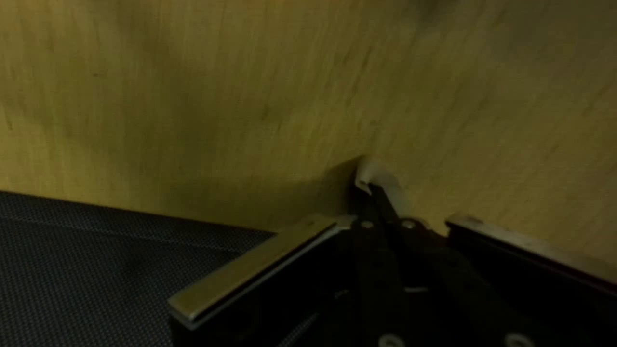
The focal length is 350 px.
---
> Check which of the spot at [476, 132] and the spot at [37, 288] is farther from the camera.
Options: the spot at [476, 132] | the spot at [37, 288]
the spot at [37, 288]
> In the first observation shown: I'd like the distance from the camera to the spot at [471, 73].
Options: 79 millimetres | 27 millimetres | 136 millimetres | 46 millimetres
136 millimetres
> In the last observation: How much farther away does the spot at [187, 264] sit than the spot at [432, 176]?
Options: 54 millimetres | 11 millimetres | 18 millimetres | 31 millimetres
31 millimetres
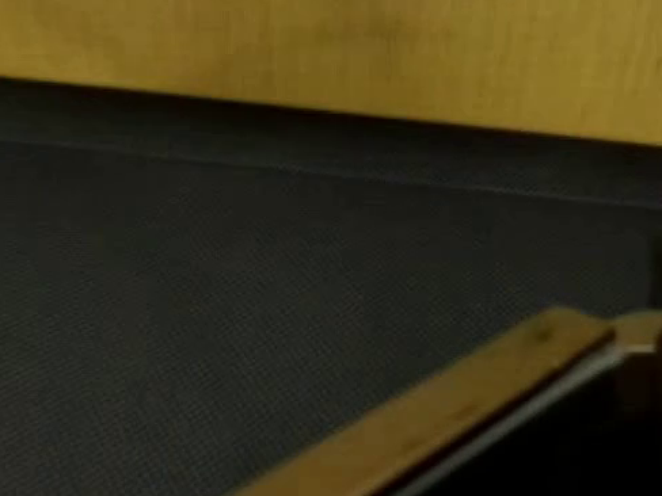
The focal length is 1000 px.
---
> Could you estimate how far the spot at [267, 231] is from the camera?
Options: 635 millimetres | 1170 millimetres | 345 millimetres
345 millimetres
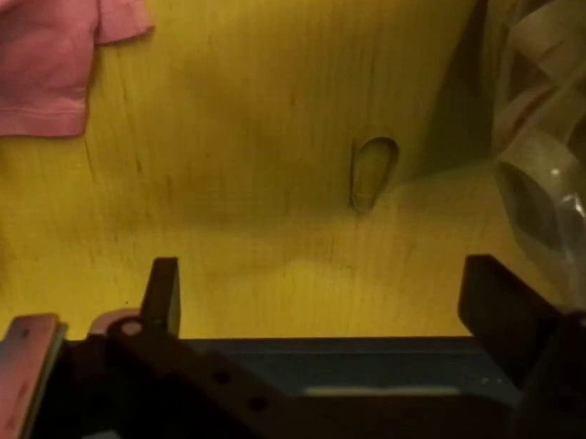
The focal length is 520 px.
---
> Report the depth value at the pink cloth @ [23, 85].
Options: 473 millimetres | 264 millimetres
264 millimetres
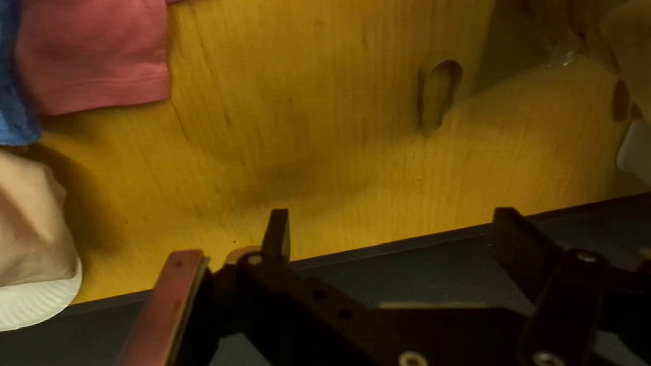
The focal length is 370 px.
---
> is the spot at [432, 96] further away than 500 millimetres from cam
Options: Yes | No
No
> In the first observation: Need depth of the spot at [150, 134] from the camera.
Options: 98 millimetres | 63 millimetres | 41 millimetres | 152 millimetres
152 millimetres
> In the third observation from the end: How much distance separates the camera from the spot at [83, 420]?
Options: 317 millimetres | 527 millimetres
317 millimetres
